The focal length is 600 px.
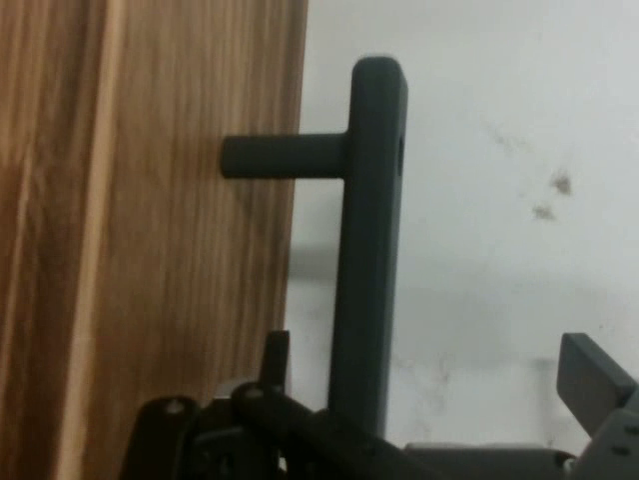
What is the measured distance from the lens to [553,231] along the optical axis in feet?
0.713

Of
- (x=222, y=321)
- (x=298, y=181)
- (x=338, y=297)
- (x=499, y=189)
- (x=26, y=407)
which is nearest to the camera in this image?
(x=26, y=407)

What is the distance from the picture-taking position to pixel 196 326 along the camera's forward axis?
0.574ft

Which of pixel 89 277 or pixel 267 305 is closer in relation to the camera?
pixel 89 277

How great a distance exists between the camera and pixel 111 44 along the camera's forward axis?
0.135 metres

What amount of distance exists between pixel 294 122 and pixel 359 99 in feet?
0.257

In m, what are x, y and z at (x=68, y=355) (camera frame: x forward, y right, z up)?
(0.129, -0.053, -0.025)

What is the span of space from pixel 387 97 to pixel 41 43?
86 mm

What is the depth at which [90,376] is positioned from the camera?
133mm

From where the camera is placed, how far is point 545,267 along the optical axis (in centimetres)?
21.7

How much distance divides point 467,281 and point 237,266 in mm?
86

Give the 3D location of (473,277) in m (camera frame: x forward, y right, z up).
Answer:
(0.224, 0.057, -0.014)

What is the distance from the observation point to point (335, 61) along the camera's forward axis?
25.0 centimetres

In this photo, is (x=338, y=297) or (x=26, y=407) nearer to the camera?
(x=26, y=407)

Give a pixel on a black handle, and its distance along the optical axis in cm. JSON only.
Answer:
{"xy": [367, 250], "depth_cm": 16.4}

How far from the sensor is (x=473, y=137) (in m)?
0.230

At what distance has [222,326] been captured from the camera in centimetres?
19.0

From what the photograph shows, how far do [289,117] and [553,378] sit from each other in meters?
0.137
